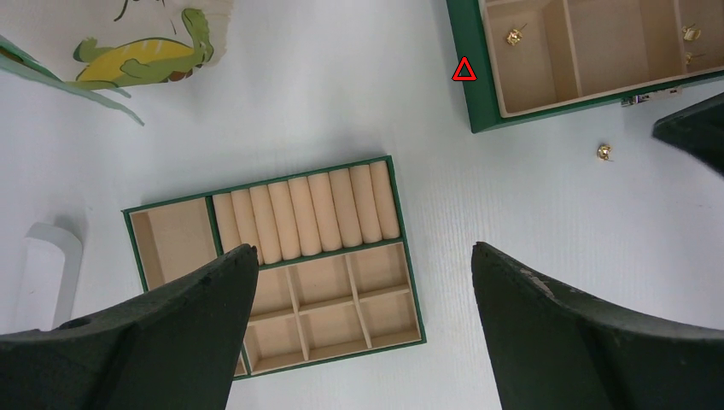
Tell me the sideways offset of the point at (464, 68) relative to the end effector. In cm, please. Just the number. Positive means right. 7.9
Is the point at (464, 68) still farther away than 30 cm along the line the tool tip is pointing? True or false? False.
